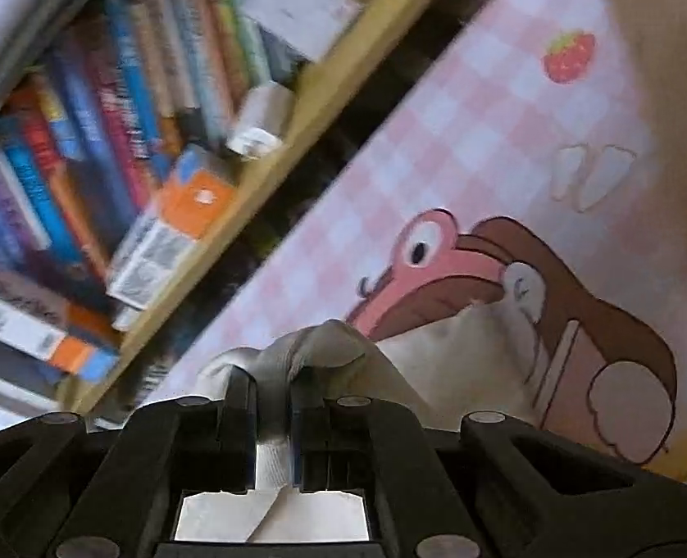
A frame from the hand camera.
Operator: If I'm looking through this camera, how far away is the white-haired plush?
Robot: I don't see any white-haired plush in this image.
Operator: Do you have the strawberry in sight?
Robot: Yes.
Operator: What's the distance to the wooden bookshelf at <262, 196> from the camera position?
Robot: Roughly 0.473 m.
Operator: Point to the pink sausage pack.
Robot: I can't see the pink sausage pack here.
